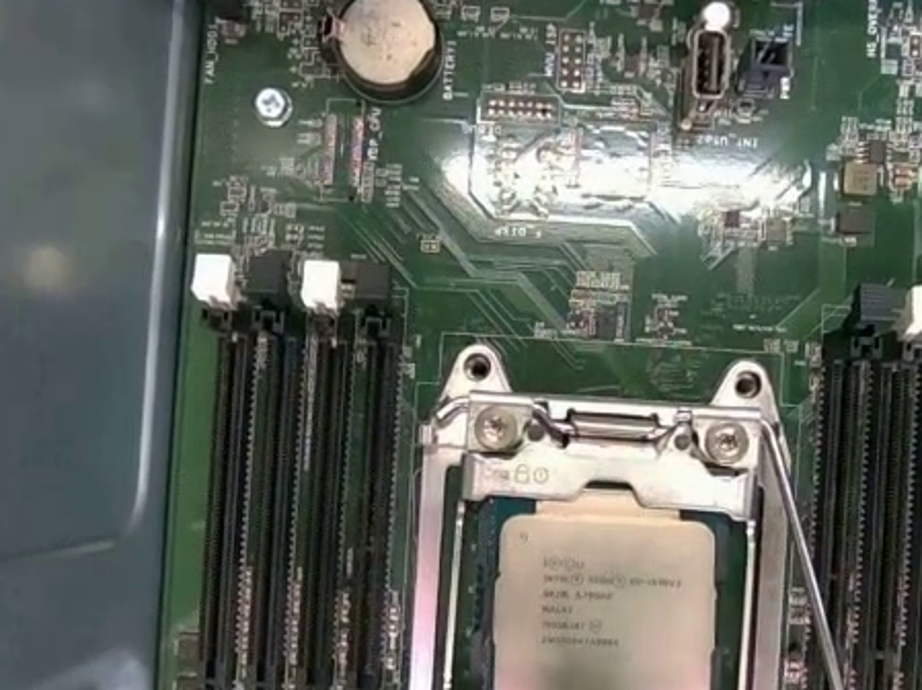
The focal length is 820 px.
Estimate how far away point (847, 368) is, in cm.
16.6
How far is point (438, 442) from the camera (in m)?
0.17
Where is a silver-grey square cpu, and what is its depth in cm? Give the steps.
Location: (606, 608)
Edges: (492, 604), (716, 618)
Size in pixels = √((716 - 492)² + (618 - 604)²) = 224 px
Physical size ≈ 4.4 cm
Depth = focal length × physical size / size in pixels = 820 × 4.4 / 224 = 16.1 cm
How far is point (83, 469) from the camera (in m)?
0.14
